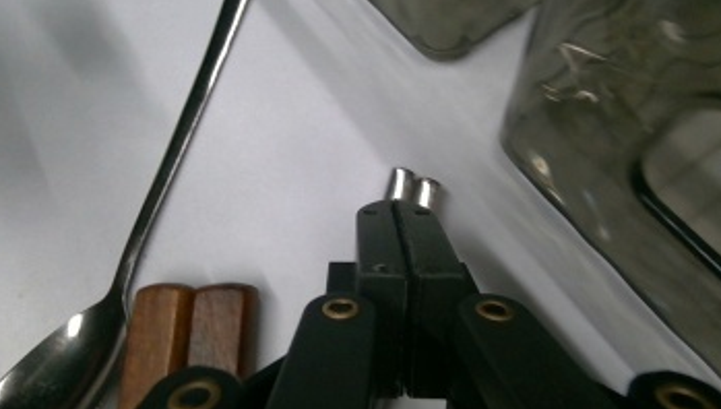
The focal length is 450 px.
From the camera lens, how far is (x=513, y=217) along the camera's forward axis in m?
0.121

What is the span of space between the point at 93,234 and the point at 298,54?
0.285ft

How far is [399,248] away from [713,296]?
62 mm

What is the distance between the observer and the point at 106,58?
0.529ft

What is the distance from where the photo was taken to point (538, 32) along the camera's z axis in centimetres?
8.9

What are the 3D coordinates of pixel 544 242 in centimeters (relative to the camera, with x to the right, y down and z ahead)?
(4.8, 1.0, 11.8)

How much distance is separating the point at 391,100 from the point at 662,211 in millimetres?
79

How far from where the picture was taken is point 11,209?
0.468 ft

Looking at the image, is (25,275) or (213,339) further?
(25,275)

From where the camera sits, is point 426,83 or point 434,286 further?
point 426,83

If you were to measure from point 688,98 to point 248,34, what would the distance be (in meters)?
0.134

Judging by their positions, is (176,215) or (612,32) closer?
(612,32)

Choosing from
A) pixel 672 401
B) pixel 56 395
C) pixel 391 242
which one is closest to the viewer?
pixel 672 401

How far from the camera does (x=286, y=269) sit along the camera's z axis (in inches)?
4.88

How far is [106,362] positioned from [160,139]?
70 mm

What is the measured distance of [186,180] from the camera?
0.138 metres

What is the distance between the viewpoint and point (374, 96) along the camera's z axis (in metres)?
0.141

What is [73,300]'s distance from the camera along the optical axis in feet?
0.421

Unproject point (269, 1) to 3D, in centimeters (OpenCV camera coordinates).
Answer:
(-3.3, -7.4, 16.1)

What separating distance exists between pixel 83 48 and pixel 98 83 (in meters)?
0.020

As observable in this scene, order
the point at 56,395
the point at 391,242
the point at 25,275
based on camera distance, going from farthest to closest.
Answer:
the point at 25,275
the point at 56,395
the point at 391,242

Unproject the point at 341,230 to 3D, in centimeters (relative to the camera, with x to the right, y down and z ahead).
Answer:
(-0.5, 0.7, 12.6)

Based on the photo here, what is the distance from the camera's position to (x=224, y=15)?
16.1cm
